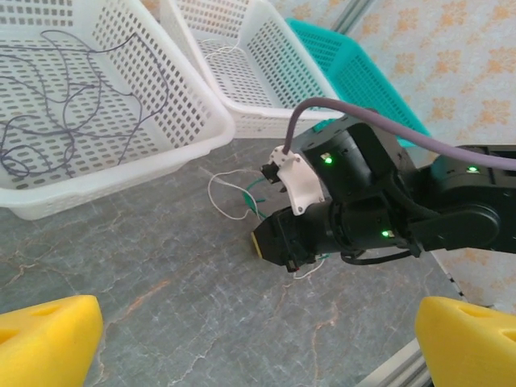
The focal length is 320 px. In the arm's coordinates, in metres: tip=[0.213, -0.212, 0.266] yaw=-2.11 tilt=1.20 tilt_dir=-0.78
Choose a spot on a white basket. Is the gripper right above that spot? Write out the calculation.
White basket: at (192, 124)
Going straight down, the gripper lands: below the image
Offset right in the image ~ 0.011 m
Offset up in the image ~ 0.297 m
Image right, in the arm's axes = (cos(yaw), sin(yaw)) = (cos(-2.11), sin(-2.11)) = (-0.513, -0.858)
Image up, in the arm's axes = (-sin(yaw), cos(yaw)) = (0.858, -0.513)
Move = offset right * image right + offset up * image up = 0.011 * (-0.513, -0.858) + 0.297 * (0.858, -0.513) = (0.249, -0.162) m
Target = tip + move = (0.213, -0.212) + (0.249, -0.162) = (0.462, -0.374) m
Distance to move = sqrt(0.249**2 + (-0.162)**2) = 0.297 m
Lined up (within 0.02 m)? 0.297 >= 0.02, so no
